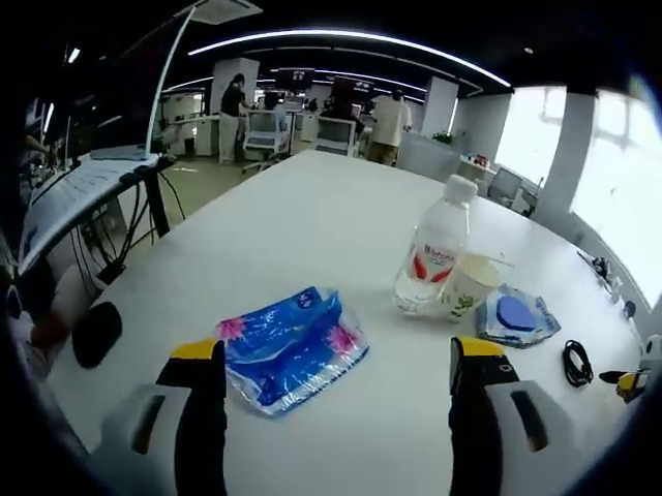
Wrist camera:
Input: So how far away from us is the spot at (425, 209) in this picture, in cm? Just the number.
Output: 58.6
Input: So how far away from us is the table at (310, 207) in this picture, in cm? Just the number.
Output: 47.2
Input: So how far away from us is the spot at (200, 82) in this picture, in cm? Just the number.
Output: 321.6
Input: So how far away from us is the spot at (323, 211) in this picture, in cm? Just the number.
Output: 46.4
